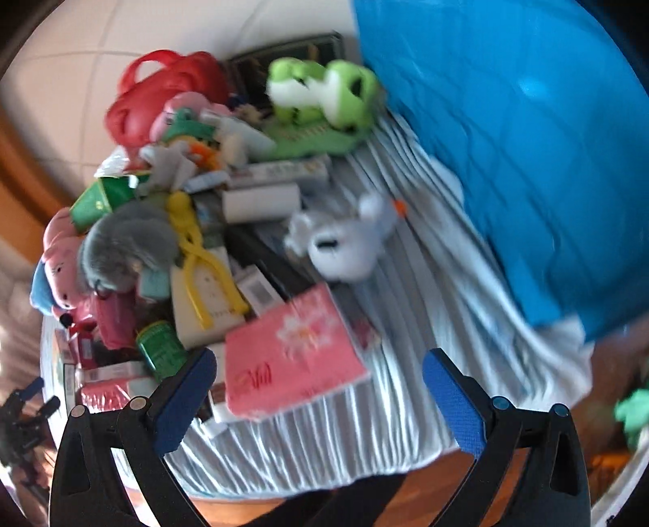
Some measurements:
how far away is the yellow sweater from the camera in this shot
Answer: not in the image
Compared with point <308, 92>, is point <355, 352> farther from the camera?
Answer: no
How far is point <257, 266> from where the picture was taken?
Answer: around 28.2cm
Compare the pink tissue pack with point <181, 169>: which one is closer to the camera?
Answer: the pink tissue pack
